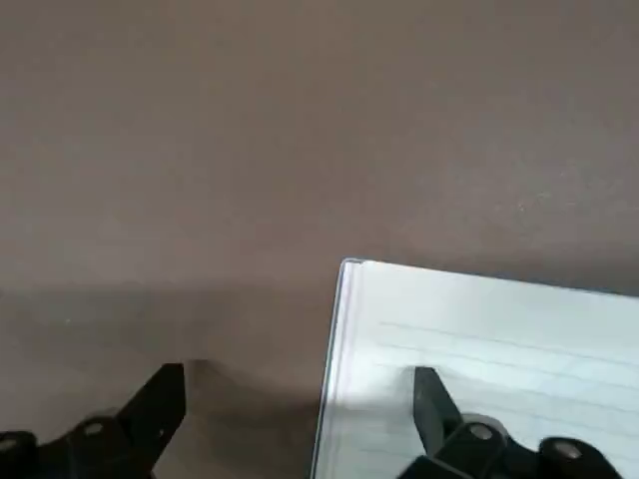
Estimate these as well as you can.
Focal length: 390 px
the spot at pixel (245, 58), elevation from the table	0.0cm
